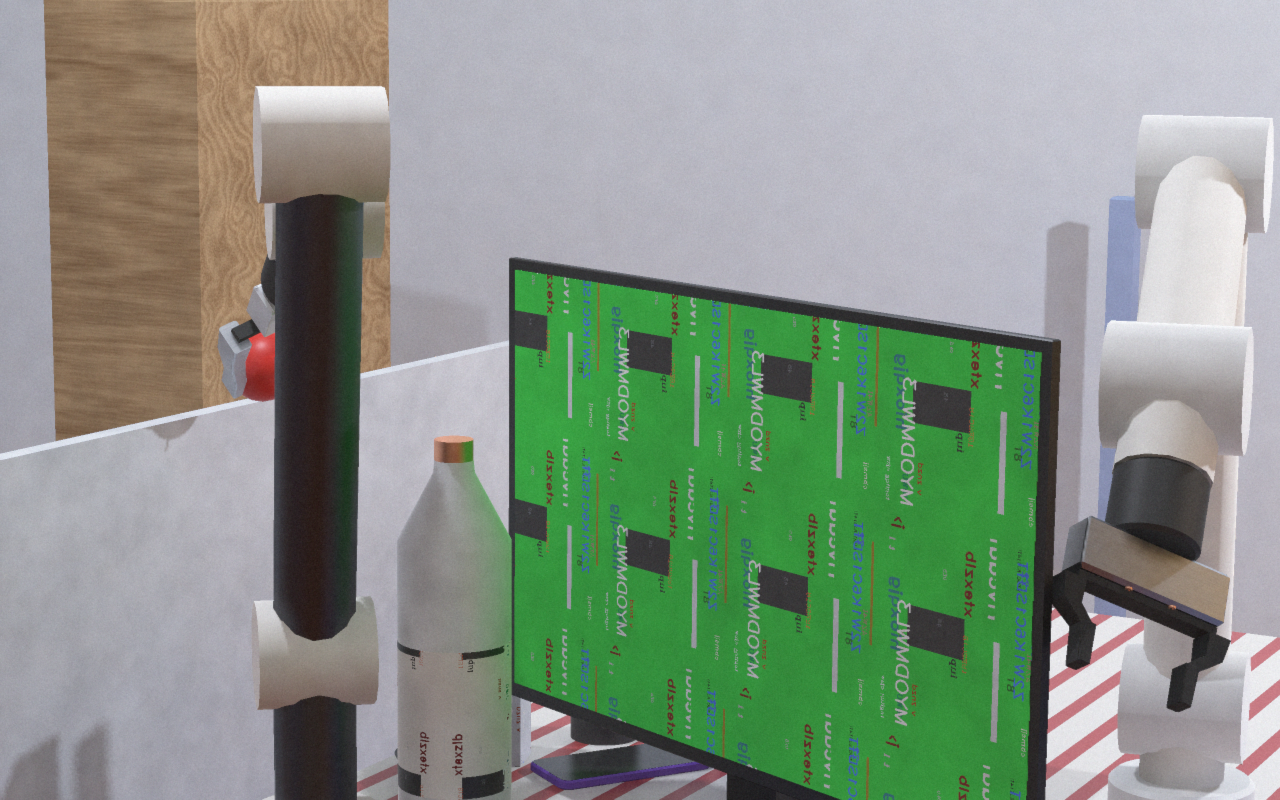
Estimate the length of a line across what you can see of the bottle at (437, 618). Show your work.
Actual size ≈ 8.6 cm
Edges: (397, 618), (511, 618)
Size in the image = 511 - 397 = 114 px
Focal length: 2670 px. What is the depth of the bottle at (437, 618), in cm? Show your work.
Distance from the camera = focal length × actual size / size in the image = 2670 × 8.6 / 114 = 201.4 cm
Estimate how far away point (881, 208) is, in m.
4.452
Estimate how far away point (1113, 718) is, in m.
2.409
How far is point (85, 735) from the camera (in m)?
2.305
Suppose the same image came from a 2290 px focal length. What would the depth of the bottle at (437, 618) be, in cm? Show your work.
Distance from the camera = focal length × actual size / size in the image = 2290 × 8.6 / 114 = 172.8 cm
